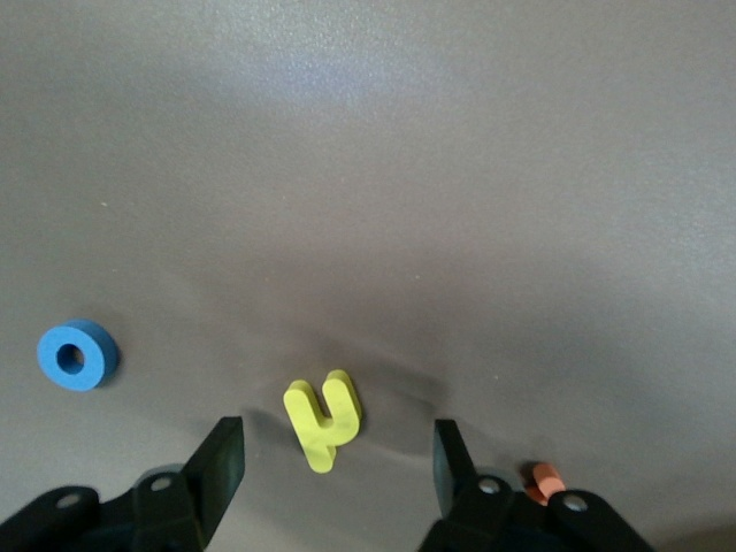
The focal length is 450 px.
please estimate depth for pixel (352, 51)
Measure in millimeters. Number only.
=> 133
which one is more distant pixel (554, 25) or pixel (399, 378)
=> pixel (399, 378)
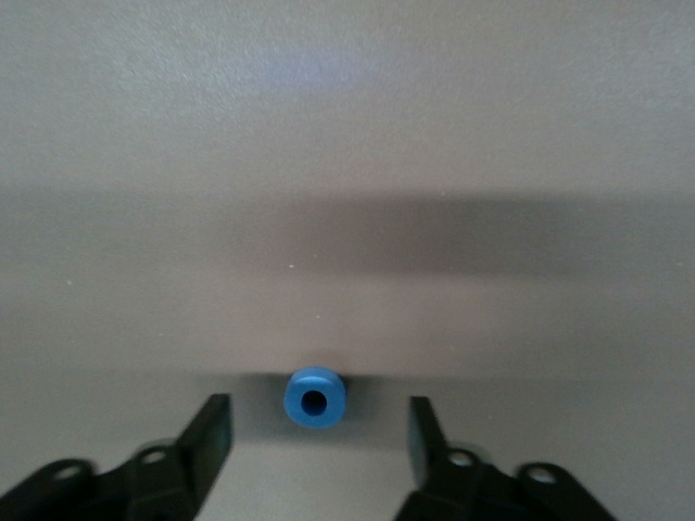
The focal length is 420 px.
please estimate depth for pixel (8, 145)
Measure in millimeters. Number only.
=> 154
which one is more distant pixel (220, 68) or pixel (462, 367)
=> pixel (462, 367)
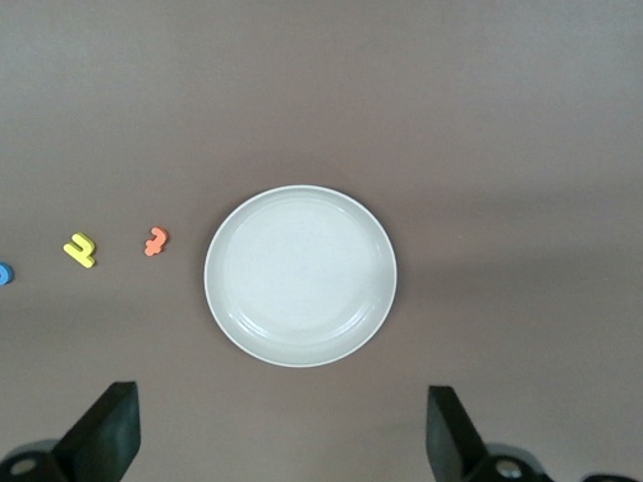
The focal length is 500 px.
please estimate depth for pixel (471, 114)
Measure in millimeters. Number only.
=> 501
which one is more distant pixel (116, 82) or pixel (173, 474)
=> pixel (173, 474)
